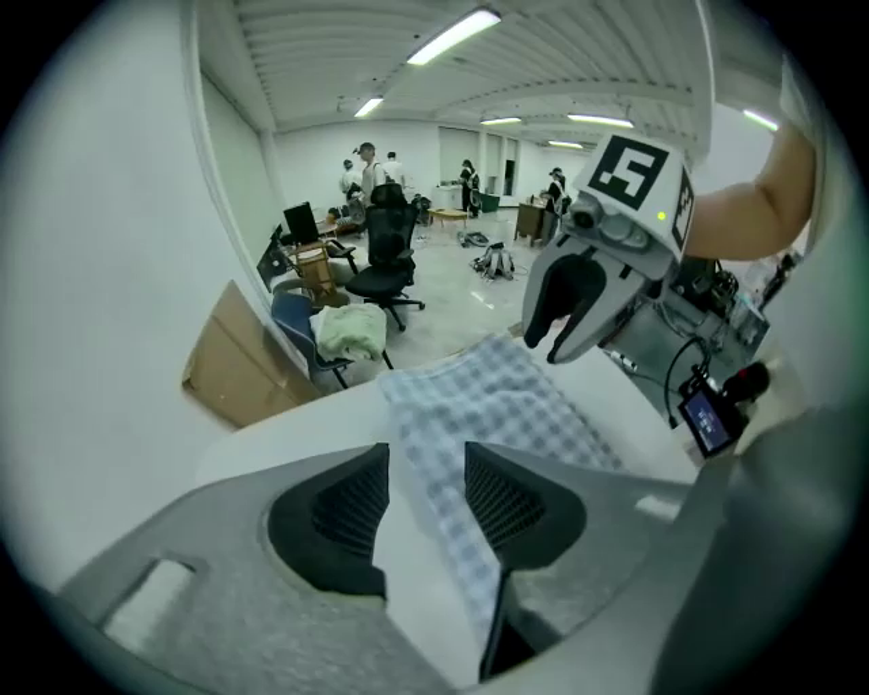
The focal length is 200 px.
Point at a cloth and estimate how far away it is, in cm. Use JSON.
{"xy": [350, 331], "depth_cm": 103.5}
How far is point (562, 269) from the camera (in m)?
0.163
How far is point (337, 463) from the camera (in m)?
0.067
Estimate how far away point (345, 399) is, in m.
0.230
